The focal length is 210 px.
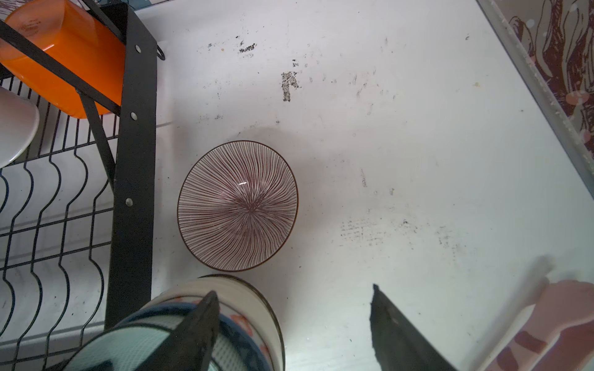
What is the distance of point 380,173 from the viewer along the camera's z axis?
0.243m

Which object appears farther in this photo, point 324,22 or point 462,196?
point 324,22

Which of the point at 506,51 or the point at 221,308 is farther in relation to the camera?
the point at 506,51

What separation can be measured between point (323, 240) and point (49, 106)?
1.384 ft

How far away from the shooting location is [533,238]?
209mm

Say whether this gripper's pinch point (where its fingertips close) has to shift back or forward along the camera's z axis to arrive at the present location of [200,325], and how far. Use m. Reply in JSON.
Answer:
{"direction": "back", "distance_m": 0.020}

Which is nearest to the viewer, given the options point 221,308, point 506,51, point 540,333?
point 221,308

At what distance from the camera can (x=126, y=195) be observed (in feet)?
0.679

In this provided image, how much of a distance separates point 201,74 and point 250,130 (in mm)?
123

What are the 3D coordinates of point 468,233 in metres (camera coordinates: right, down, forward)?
(0.180, 0.050, 0.217)

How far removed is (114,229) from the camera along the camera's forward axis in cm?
18.7

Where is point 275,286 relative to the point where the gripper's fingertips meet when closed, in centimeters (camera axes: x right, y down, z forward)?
(-2.1, 5.3, 12.8)

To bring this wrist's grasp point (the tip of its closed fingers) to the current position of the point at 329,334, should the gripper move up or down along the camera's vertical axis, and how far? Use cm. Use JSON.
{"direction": "down", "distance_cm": 9.0}

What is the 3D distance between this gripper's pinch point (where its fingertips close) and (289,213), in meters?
0.107

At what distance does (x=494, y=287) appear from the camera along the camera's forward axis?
0.201m

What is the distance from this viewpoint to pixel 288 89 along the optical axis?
0.947ft

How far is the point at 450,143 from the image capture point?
244 millimetres

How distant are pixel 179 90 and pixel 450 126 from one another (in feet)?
1.212

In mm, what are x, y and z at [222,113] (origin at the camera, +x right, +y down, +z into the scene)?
(-102, -89, 289)

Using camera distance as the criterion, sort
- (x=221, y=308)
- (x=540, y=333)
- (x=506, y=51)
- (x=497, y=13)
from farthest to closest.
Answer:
1. (x=497, y=13)
2. (x=506, y=51)
3. (x=540, y=333)
4. (x=221, y=308)

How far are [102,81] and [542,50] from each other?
58.8cm

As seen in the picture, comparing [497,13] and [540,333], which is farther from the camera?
[497,13]

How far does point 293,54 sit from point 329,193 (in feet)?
0.659

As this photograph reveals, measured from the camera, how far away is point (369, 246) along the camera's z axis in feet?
0.733

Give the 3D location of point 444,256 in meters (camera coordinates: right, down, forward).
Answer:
(0.152, 0.071, 0.214)

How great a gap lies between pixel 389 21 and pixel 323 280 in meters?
0.343

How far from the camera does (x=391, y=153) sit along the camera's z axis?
0.816 feet
